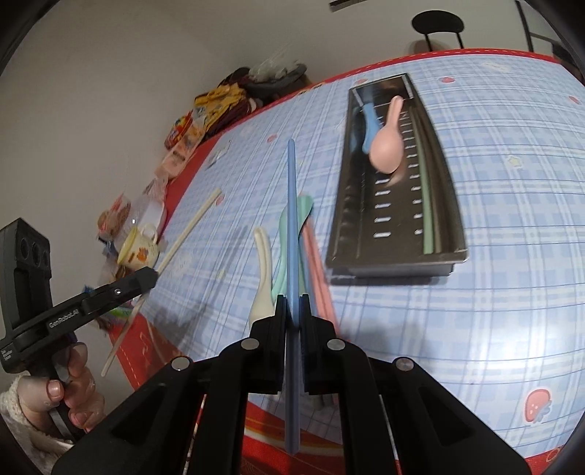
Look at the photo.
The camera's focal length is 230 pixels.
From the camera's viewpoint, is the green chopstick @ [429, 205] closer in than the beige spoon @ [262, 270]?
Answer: Yes.
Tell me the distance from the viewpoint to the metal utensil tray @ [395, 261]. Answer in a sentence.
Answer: It's about 12.7 centimeters away.
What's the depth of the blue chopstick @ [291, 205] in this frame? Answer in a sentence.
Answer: The blue chopstick @ [291, 205] sits about 17.1 centimeters away.
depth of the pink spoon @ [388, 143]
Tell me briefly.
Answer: Looks like 19.8 centimeters.
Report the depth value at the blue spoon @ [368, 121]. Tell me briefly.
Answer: Somewhere near 24.4 centimeters.
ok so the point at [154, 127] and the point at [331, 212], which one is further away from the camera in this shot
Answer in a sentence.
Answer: The point at [154, 127] lies farther out.
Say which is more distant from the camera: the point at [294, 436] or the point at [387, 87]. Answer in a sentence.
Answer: My answer is the point at [387, 87].
